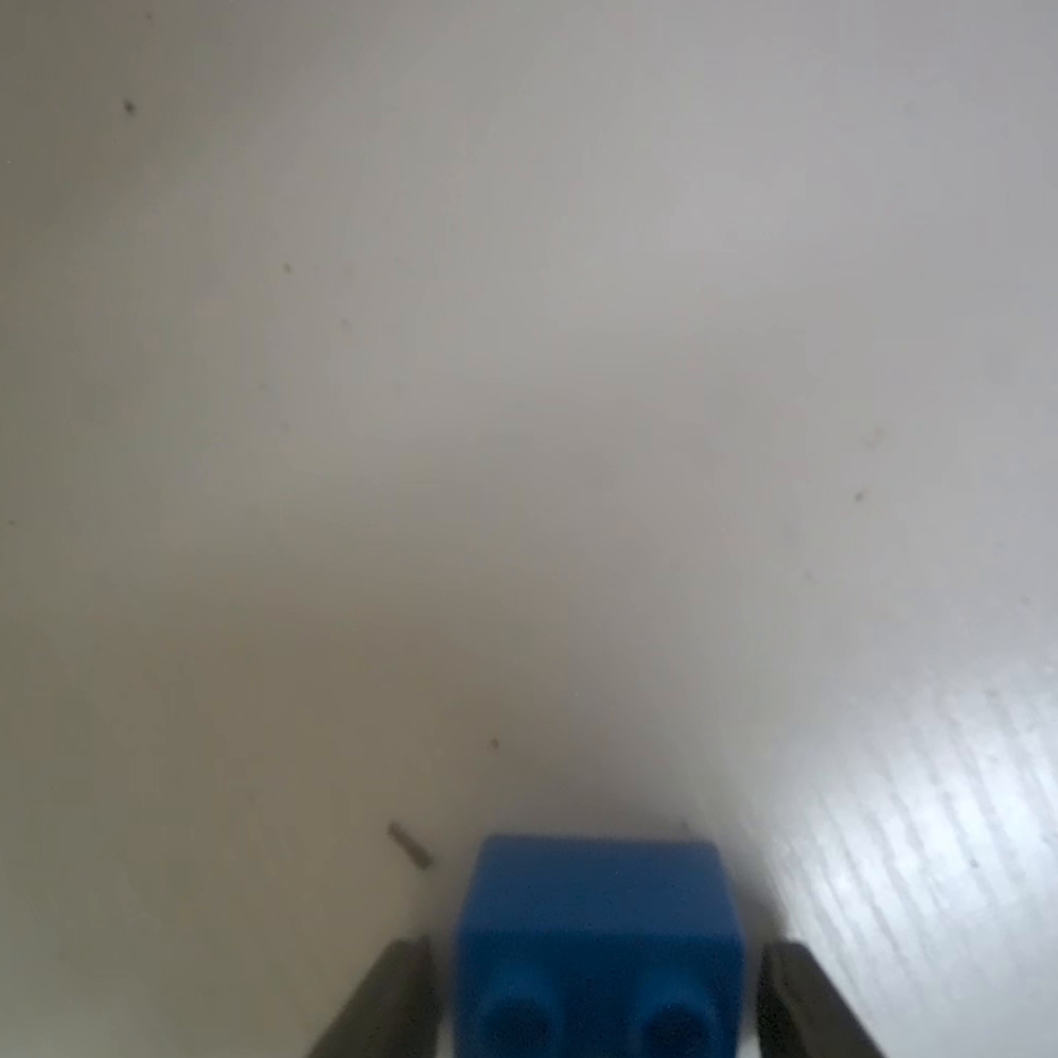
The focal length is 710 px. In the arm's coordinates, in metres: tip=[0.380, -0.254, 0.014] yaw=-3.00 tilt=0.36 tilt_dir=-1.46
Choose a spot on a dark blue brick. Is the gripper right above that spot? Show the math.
Dark blue brick: at (598, 1023)
Going straight down, the gripper lands at: (598, 979)
Offset right in the image ≈ -0.001 m
Offset up in the image ≈ 0.008 m, ignoring height (the point only appears below the landing spot because of the viewpoint)
Image right, in the arm's axes = (cos(yaw), sin(yaw)) = (cos(-3.00), sin(-3.00)) = (-0.990, -0.141)
Image up, in the arm's axes = (-sin(yaw), cos(yaw)) = (0.141, -0.990)
Move = offset right × image right + offset up × image up = -0.001 × (-0.990, -0.141) + 0.008 × (0.141, -0.990) = (0.002, -0.008) m
Target = tip + move = (0.380, -0.254) + (0.002, -0.008) = (0.382, -0.262) m
Length of the move = √(0.002² + (-0.008)²) = 0.008 m
Lined up (within 0.02 m)? 0.008 < 0.02, so yes
